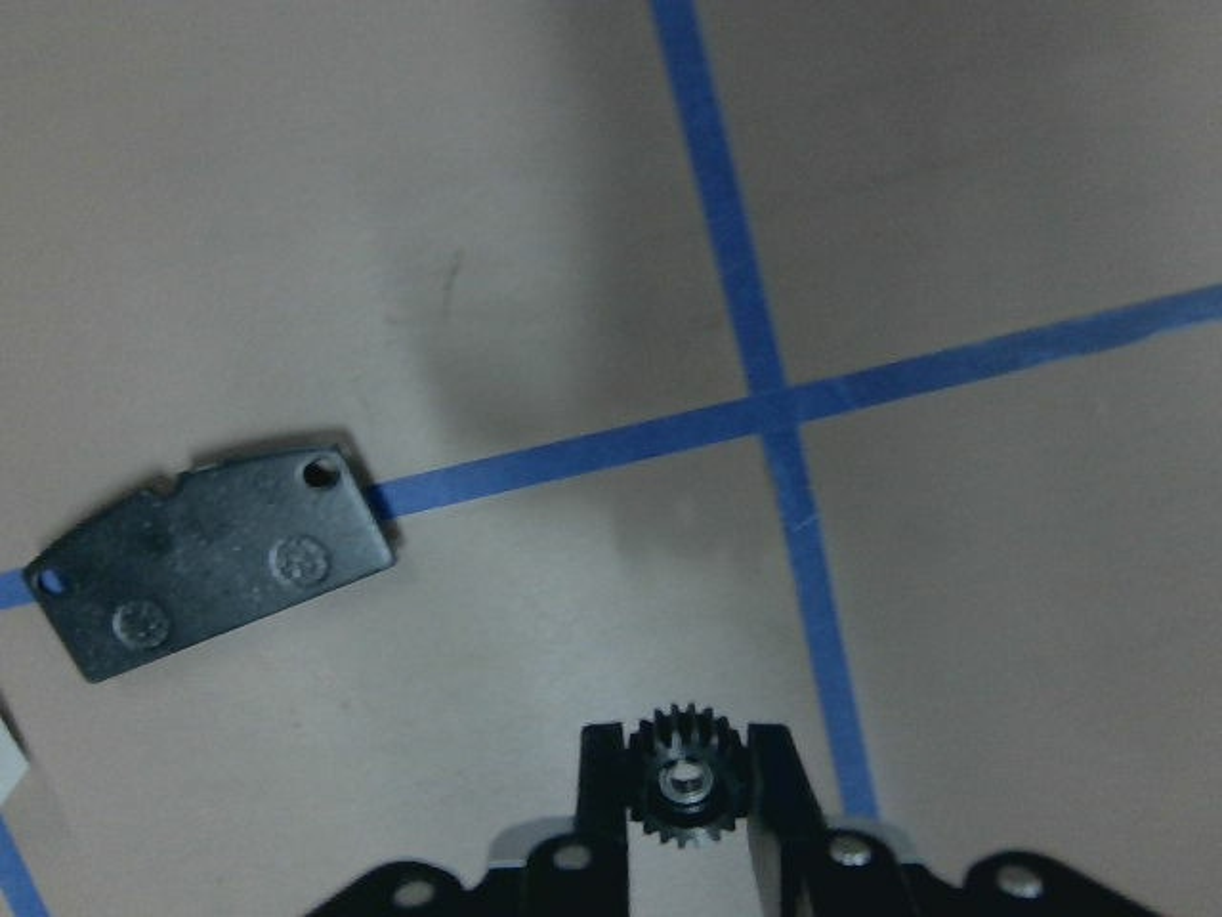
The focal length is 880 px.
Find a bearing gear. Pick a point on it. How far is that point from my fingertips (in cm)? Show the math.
Where the fingertips would meet: at (684, 779), depth ≈ 16.0 cm
Bearing gear: at (684, 753), depth ≈ 14.5 cm
Ahead = object depth − fingertip depth = 14.5 − 16.0 = -1.5 cm
Right of the fingertips ≈ -0.1 cm
Down from the fingertips ≈ -1.0 cm
Straight-line distance = √(ahead² + right² + down²) = √((-1.5)² + (-0.1)² + (-1.0)²) = 1.8 cm
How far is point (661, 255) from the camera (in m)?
0.209
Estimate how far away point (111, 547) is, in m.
0.207
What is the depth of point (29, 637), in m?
0.223
